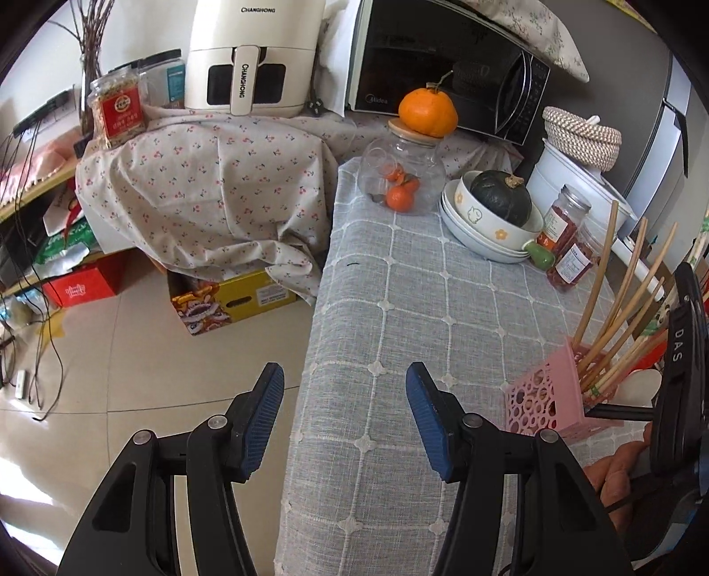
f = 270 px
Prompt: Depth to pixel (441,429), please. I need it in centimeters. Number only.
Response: 7.2

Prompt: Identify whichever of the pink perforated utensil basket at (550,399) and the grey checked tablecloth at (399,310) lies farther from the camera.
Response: grey checked tablecloth

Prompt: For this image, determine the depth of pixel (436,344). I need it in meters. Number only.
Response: 0.266

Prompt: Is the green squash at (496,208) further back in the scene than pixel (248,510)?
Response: no

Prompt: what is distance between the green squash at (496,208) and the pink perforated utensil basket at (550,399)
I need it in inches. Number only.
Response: 10.3

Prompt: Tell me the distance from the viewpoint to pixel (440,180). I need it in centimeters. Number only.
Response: 38.1

